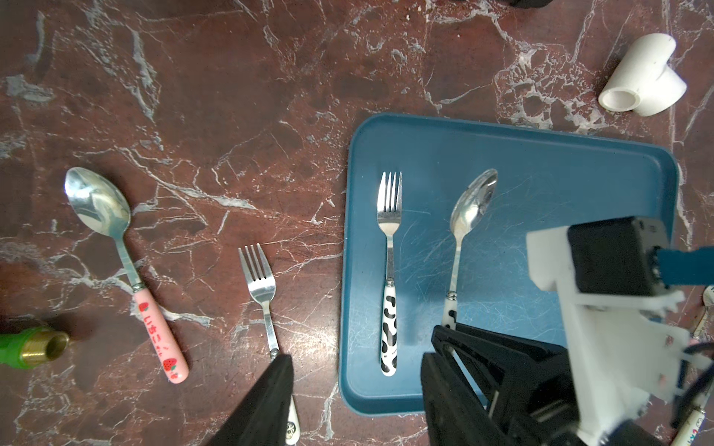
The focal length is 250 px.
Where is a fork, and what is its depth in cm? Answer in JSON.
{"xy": [390, 188], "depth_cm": 23.3}
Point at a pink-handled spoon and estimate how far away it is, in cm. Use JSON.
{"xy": [97, 202], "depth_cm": 18.8}
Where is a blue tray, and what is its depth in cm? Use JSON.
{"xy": [569, 178], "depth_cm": 27.0}
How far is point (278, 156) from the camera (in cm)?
22.6
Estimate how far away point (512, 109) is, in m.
0.261
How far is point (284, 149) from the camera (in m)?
0.226
